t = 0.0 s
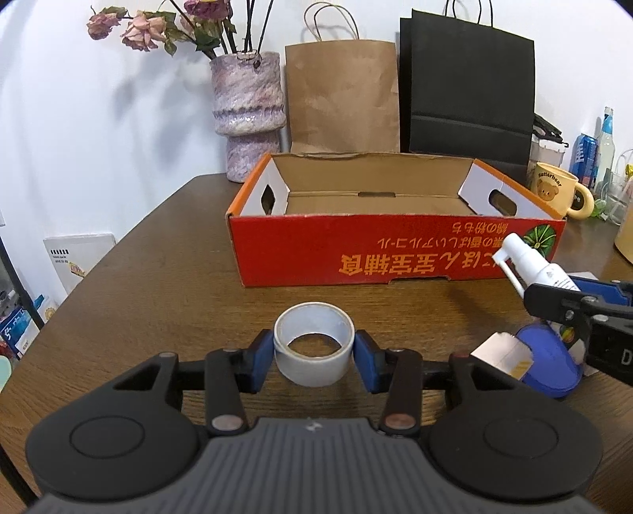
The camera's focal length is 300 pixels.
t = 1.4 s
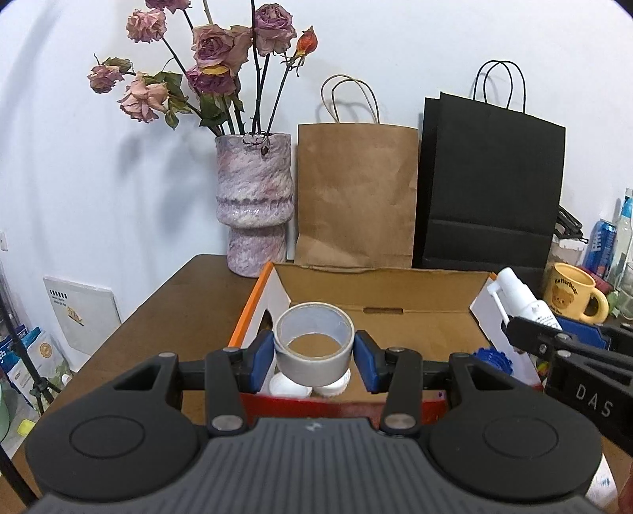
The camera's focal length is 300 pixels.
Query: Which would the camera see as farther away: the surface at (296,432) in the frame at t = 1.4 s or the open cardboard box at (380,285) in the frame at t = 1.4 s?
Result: open cardboard box at (380,285) in the frame at t = 1.4 s
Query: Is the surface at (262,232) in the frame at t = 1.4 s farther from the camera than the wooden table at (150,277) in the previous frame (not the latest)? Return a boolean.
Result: true
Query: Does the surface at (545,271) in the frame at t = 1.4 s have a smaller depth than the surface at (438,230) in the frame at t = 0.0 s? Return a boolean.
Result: false
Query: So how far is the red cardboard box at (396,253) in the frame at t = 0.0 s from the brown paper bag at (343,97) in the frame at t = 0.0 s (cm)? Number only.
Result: 36.7
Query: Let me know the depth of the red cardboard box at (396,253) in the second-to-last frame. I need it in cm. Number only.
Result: 23.9
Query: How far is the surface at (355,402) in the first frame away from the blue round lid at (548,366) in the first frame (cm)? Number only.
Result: 14.0
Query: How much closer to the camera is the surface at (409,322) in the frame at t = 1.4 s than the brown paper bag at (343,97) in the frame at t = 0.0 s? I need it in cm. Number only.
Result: 7.4
